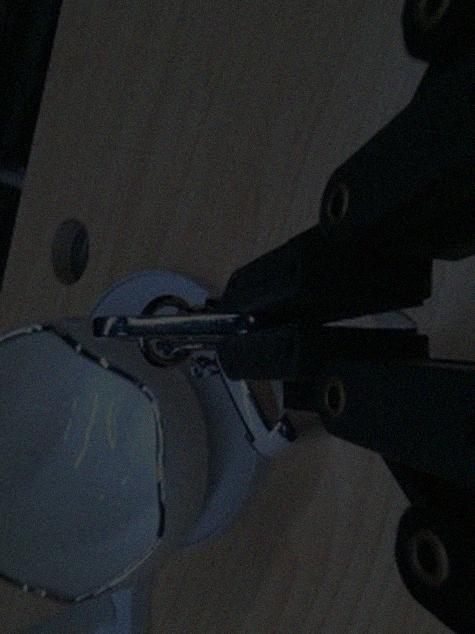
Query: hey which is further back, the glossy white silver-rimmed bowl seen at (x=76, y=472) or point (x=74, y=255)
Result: point (x=74, y=255)
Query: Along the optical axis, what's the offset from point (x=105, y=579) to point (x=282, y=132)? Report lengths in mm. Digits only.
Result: 42
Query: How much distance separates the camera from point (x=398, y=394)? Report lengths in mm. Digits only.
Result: 60
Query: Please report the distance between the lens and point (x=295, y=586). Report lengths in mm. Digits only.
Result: 237
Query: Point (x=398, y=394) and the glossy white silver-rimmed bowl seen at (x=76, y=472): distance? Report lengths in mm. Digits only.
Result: 258
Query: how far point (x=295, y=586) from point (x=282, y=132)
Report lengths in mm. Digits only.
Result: 233
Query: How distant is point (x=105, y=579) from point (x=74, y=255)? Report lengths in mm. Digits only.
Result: 253
